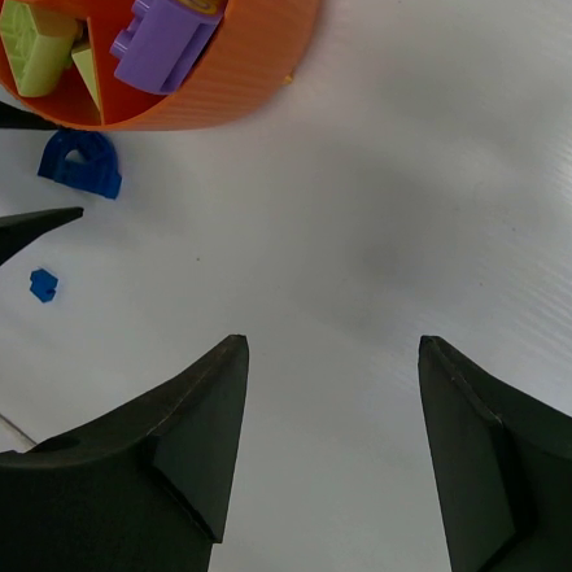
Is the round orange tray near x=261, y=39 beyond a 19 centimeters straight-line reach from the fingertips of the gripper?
No.
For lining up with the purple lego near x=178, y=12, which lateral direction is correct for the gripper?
left
